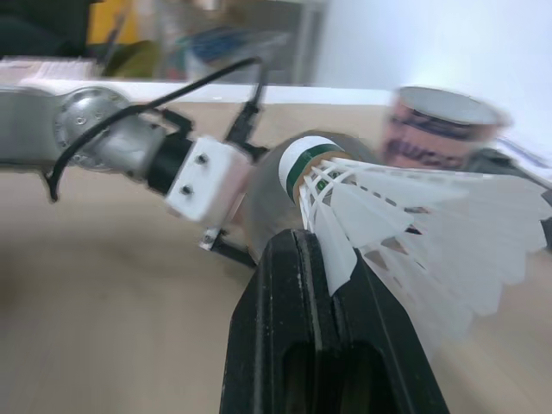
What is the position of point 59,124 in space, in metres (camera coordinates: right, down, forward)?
(-0.151, -0.057, 0.228)

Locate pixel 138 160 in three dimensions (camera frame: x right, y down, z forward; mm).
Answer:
(-95, -31, 227)

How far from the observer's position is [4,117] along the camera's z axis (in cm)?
21.4

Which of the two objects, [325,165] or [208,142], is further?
[208,142]

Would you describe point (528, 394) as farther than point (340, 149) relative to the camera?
Yes

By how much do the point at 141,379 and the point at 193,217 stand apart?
0.330ft

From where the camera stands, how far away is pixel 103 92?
236 mm

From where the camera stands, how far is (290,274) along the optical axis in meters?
0.067

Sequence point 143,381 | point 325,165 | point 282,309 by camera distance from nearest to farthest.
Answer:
point 282,309 < point 325,165 < point 143,381

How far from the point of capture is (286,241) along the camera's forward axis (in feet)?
0.255

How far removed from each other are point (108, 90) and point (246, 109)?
3.97 inches

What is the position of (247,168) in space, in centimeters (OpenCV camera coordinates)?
(-1.9, -2.4, 21.1)

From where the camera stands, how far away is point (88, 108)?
22.9 centimetres

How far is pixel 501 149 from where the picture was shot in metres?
0.557

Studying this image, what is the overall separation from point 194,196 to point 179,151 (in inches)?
1.68

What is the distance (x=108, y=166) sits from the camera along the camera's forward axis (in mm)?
236

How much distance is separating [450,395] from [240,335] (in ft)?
0.718

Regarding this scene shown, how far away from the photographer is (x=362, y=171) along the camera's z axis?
99mm

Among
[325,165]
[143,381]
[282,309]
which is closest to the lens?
[282,309]

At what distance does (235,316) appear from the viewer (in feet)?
0.213

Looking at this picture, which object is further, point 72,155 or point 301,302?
point 72,155

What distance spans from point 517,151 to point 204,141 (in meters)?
0.579

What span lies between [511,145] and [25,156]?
2.251 ft
